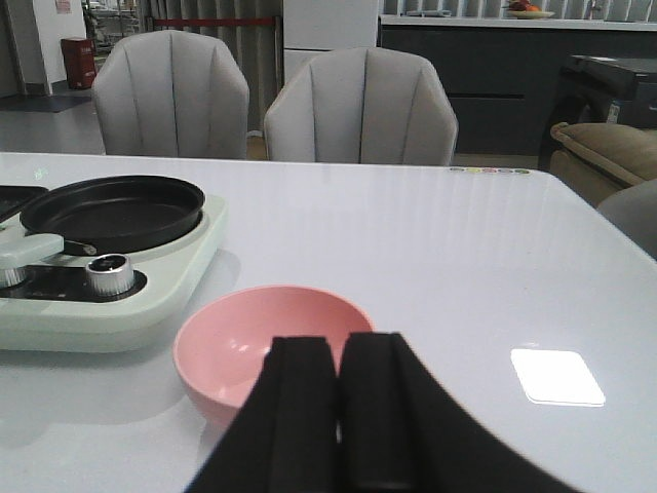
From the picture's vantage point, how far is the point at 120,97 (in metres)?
1.64

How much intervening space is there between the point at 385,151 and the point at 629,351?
95.6cm

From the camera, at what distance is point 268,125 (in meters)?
1.26

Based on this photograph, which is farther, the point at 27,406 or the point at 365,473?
the point at 27,406

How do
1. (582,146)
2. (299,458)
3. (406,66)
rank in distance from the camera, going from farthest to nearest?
(582,146)
(406,66)
(299,458)

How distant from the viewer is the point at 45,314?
35.5cm

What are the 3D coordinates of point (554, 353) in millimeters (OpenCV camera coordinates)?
(189, 98, 421)

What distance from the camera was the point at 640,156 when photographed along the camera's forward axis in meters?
1.28

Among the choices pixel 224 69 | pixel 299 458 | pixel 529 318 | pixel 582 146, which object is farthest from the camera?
pixel 224 69

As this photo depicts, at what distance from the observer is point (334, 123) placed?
1332 millimetres

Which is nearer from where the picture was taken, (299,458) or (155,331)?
(299,458)

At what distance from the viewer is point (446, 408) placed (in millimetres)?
82

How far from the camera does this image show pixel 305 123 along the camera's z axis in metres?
1.30

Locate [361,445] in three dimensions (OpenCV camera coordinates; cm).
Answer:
(0.6, 3.3, 8.1)

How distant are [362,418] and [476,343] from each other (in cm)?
36.9

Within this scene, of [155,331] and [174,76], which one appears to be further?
[174,76]

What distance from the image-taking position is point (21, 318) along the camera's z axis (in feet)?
1.17

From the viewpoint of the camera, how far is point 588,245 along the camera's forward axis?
0.61 meters

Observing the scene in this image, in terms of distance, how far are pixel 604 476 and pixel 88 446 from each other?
321mm

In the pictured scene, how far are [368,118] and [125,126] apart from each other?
2.745 feet

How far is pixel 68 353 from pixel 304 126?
98.4 centimetres

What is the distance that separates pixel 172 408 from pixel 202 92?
1.53 m

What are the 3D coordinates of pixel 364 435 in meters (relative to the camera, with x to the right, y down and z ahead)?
(0.006, 0.033, 0.083)
